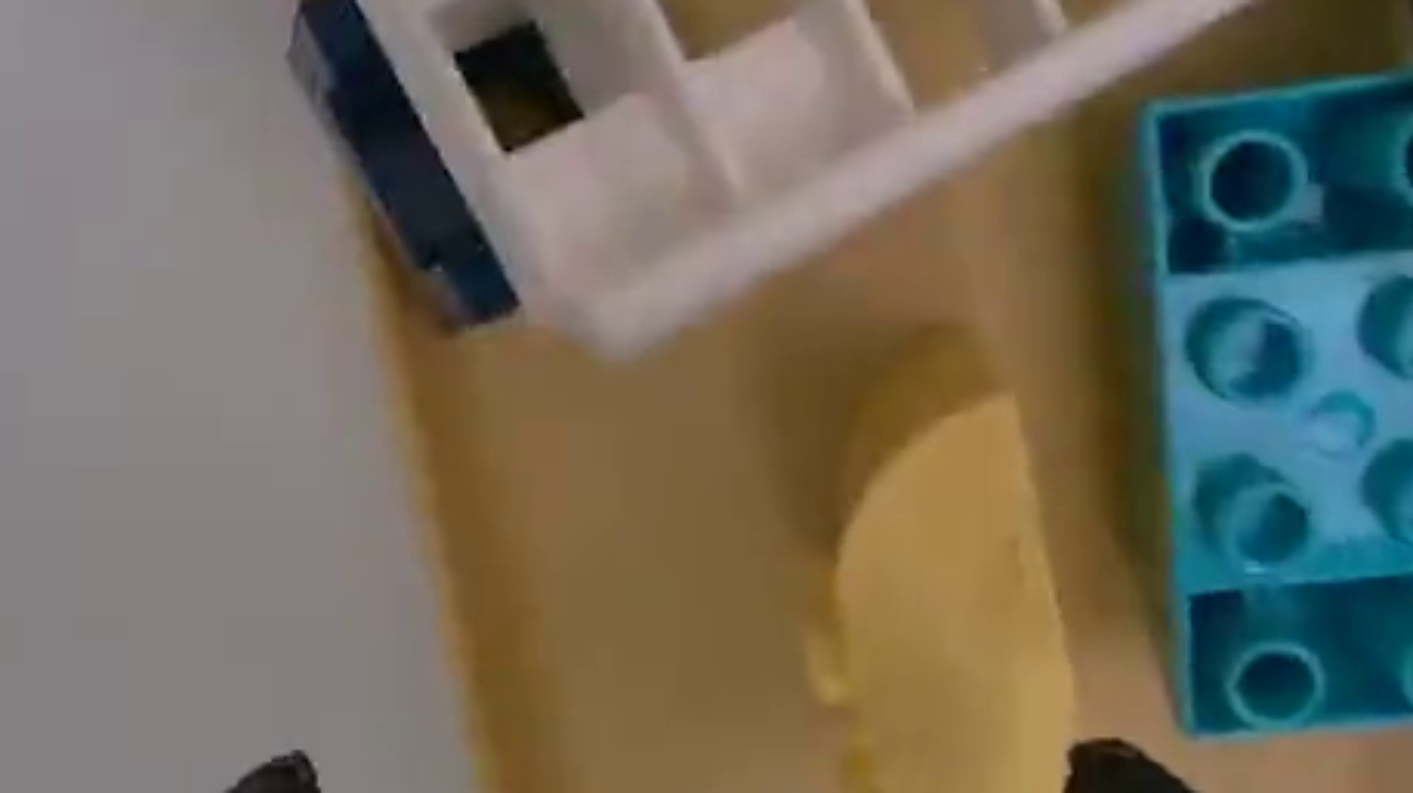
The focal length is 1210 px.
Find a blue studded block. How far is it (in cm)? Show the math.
Position in the image: (1337, 402)
Edges: (1321, 81), (1359, 725)
Apparent span = sqrt((1359 - 1321)^2 + (725 - 81)^2) = 645 px
Actual span: about 6.5 cm
Depth = focal length * actual span / apparent span = 1210 * 6.5 / 645 = 12.2 cm
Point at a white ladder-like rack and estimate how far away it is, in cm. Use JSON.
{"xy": [803, 97], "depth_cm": 9.3}
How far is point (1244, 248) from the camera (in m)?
0.119
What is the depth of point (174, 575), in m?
0.162
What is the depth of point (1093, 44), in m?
0.095
